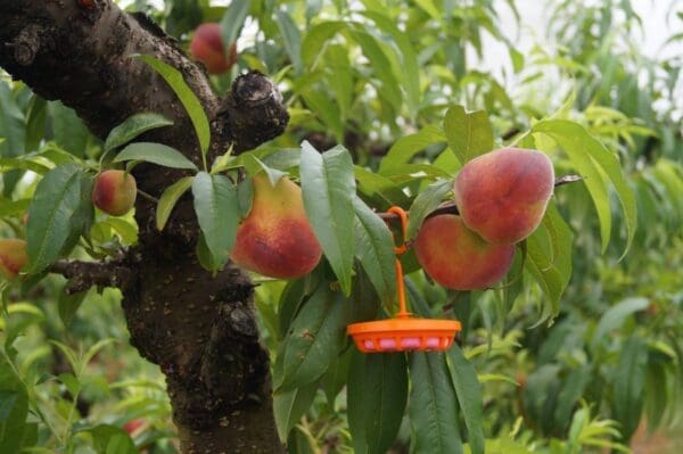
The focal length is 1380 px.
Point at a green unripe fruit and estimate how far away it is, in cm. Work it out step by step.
Pixel: (114, 192)
Opposite edges: (109, 171), (120, 215)
Span in the image = sqrt((120 - 109)^2 + (215 - 171)^2) = 45 px
Physical span: about 3.2 cm
Distance = focal length * physical span / span in the image = 1380 * 3.2 / 45 = 98.1 cm
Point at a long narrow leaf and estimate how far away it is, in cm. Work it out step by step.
Pixel: (330, 205)
Opposite edges: (307, 142), (346, 294)
Span in the image = sqrt((346 - 307)^2 + (294 - 142)^2) = 157 px
Physical span: about 9.8 cm
Distance = focal length * physical span / span in the image = 1380 * 9.8 / 157 = 86.1 cm
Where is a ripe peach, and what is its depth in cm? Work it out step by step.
Pixel: (277, 232)
Opposite edges: (266, 176), (281, 278)
Span in the image = sqrt((281 - 266)^2 + (278 - 176)^2) = 103 px
Physical span: about 7.0 cm
Distance = focal length * physical span / span in the image = 1380 * 7.0 / 103 = 93.8 cm
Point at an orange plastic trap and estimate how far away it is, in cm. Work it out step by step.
Pixel: (403, 321)
Opposite edges: (397, 207), (404, 351)
Span in the image = sqrt((404 - 397)^2 + (351 - 207)^2) = 144 px
Physical span: about 9.6 cm
Distance = focal length * physical span / span in the image = 1380 * 9.6 / 144 = 92.0 cm
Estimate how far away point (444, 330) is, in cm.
93.4
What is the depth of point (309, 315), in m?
0.98
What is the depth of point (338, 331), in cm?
97.8
